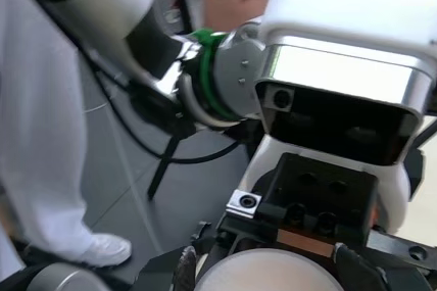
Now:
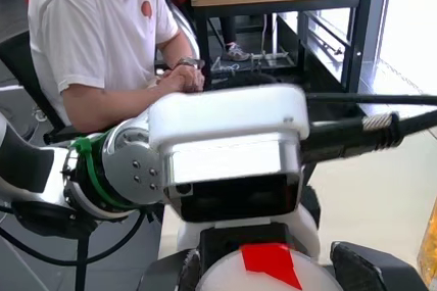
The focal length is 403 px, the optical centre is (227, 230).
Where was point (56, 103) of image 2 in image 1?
[193, 5]
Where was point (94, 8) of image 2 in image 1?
out of view
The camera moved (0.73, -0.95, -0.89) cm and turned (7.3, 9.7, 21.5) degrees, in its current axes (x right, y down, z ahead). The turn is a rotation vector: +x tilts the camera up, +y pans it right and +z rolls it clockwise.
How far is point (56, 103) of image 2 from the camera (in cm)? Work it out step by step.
Match in image 1: (193, 5)
Lens distortion: small
With the camera's turn undone = (193, 5) rotated by (-7.3, -9.7, -21.5) degrees = (57, 99)
Disparity in y = 99 - 103 = -4 px, too small to triangulate
Depth ~ 95.2 cm
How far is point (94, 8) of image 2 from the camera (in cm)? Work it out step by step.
Match in image 1: out of view, so can't triangulate
Depth ~ 85.0 cm
